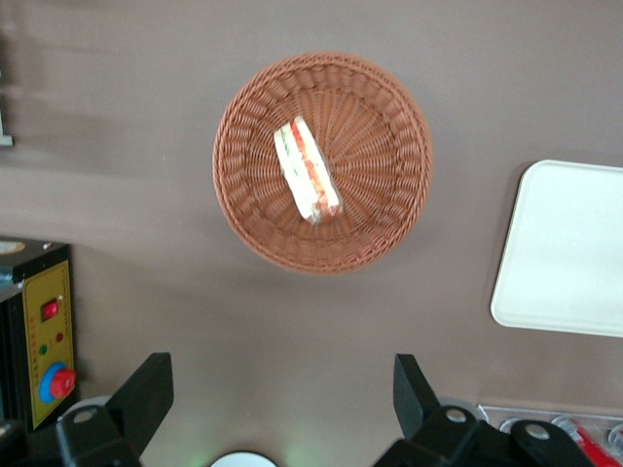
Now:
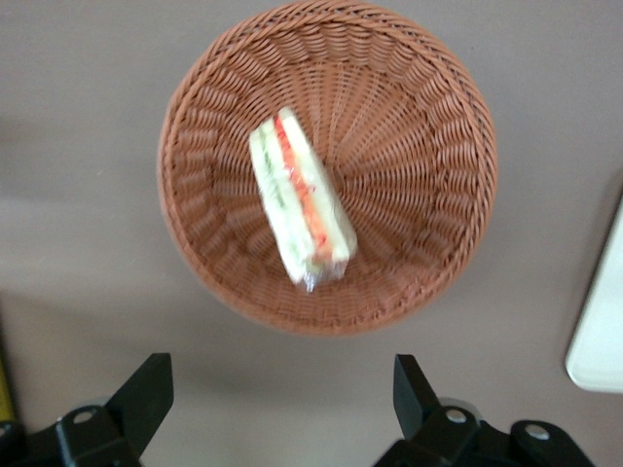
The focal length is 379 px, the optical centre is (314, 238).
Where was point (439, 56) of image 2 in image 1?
[395, 88]
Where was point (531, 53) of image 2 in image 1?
[456, 90]
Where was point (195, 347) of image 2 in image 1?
[220, 292]
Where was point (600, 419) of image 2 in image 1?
[516, 353]
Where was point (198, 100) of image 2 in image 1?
[243, 109]
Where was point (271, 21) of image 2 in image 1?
[293, 63]
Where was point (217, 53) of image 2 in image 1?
[259, 79]
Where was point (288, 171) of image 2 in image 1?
[300, 154]
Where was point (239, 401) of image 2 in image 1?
[250, 338]
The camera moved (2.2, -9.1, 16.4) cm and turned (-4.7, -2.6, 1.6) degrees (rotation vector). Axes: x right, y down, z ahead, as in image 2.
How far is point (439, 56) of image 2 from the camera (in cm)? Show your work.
In image 1: (395, 88)
Lens distortion: small
Without the rotation = (395, 88) rotated by (4.7, 2.6, -1.6) degrees = (412, 46)
Disparity in x = 412 - 439 = -27 px
Pixels from centre = 412 - 314 = 98 px
Depth = (focal length * move right - pixels from centre * move ahead) / disparity = (379 * 2.2 - 98 * 16.4) / (-27) = (833.8 - 1607.2) / (-27) = -773.4 / (-27) = 28.6 cm
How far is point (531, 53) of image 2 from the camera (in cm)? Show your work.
In image 1: (456, 90)
Lens distortion: small
Without the rotation = (456, 90) rotated by (4.7, 2.6, -1.6) degrees = (477, 45)
Disparity in x = 477 - 531 = -54 px
Pixels from centre = 477 - 314 = 163 px
Depth = (focal length * move right - pixels from centre * move ahead) / disparity = (379 * 2.2 - 163 * 16.4) / (-54) = (833.8 - 2673.2) / (-54) = -1839.4 / (-54) = 34.1 cm
